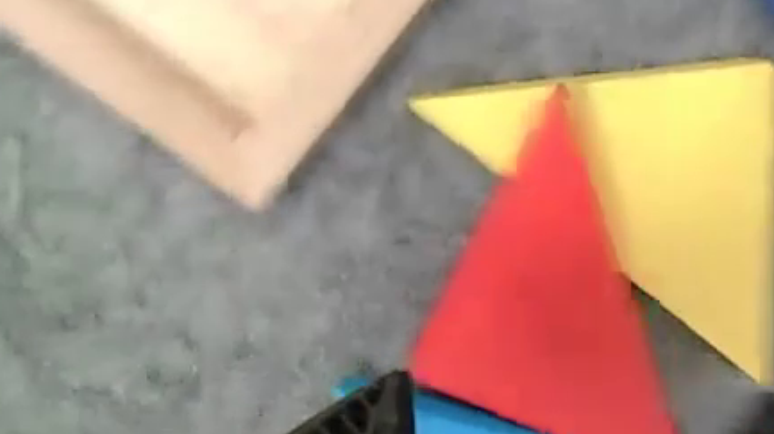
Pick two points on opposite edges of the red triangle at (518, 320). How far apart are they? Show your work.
Physical size ~ 4.8 cm
Endpoints: (412, 357), (628, 283)
Size in pixels = sqrt((628 - 412)**2 + (357 - 283)**2) = 228 px
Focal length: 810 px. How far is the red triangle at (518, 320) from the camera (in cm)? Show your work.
Depth = focal length * physical size / size in pixels = 810 * 4.8 / 228 = 17.1 cm
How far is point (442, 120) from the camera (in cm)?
15.9
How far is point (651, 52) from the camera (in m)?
0.162
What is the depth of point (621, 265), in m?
0.169
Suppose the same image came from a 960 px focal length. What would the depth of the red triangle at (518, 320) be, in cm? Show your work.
Depth = focal length * physical size / size in pixels = 960 * 4.8 / 228 = 20.2 cm
